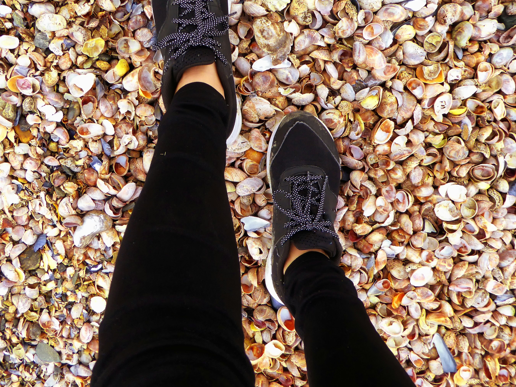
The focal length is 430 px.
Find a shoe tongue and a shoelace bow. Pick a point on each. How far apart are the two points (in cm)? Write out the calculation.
Shoe tongue: at (191, 60), depth ≈ 46.2 cm
Shoelace bow: at (199, 30), depth ≈ 47.1 cm
Difference across the image ≈ 3.5 cm
Depth difference = 47.1 − 46.2 = 0.9 cm
Straight-line distance = √(difference across the image² + depth difference²) = √(3.5² + 0.9²) = 3.6 cm
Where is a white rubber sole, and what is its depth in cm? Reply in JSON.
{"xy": [237, 95], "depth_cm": 50.6}
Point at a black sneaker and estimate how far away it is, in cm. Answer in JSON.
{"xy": [194, 15], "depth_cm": 47.5}
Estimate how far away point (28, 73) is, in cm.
49.4
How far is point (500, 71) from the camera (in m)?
0.480
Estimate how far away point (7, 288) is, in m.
0.516
